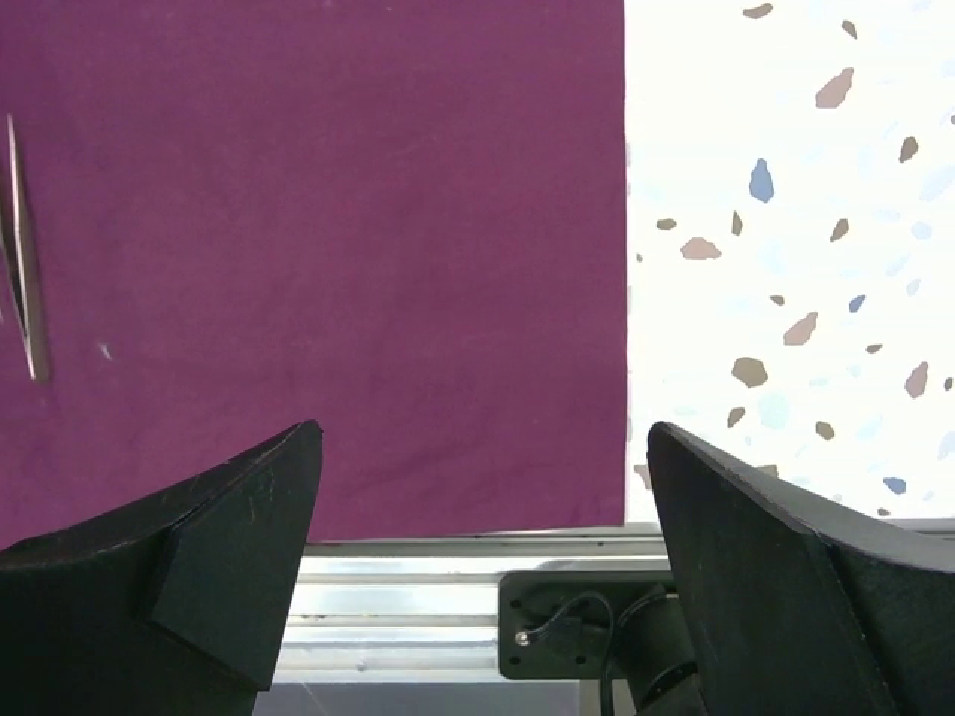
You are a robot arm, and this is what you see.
Compared with the fingertips, the laid-out tweezers at <15, 227> sits off to the side by 237 millimeters to the left.
The gripper's remaining advance to be level with the laid-out tweezers at <15, 227> is 158 millimeters.
Moving straight along its axis, the tool tip reaches the level of the purple cloth at <336, 212> after 165 millimeters.
Relative to my fingers, the purple cloth at <336, 212> is on my left.
